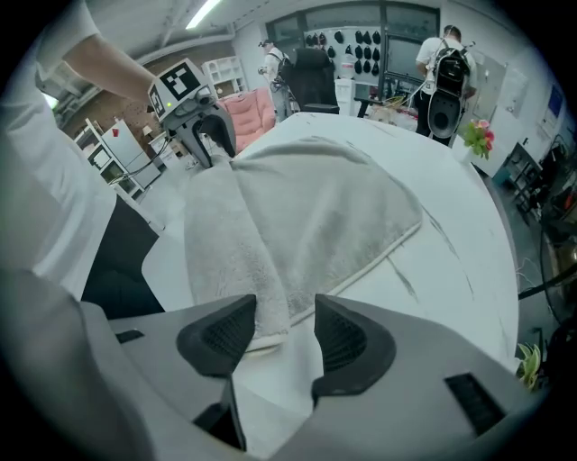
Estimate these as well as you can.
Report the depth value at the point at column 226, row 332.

Approximately 0.068 meters

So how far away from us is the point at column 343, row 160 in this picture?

Approximately 0.236 meters

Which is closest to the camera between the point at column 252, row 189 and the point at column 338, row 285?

The point at column 338, row 285

